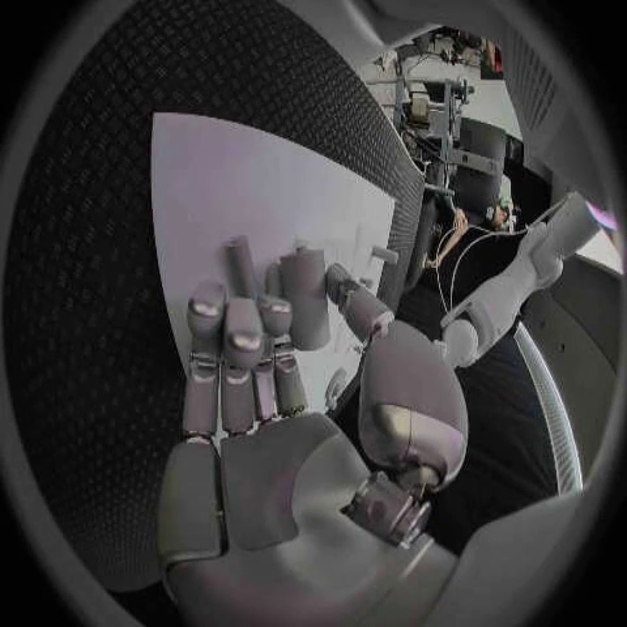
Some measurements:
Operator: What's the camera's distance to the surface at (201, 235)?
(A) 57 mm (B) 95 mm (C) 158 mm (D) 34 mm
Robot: (B)
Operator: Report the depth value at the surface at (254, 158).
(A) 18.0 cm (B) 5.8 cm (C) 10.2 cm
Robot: (C)
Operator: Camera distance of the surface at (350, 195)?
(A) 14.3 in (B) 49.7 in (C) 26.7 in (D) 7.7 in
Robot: (D)
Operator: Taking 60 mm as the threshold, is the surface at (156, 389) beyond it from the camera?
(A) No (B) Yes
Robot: (B)
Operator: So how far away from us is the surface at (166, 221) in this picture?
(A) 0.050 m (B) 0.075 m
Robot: (B)
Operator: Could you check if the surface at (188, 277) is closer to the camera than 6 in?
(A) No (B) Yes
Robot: (B)
